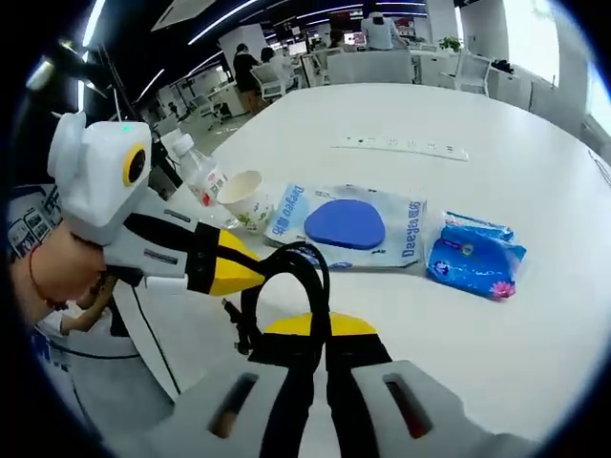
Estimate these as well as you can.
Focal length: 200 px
depth to pixel (465, 228) (cm)	18.8
measured depth of pixel (207, 114) (cm)	362.4
nearer to lens (pixel (451, 288) / pixel (329, 93))	pixel (451, 288)
line length pixel (194, 205) to pixel (465, 228) (cm)	52.6
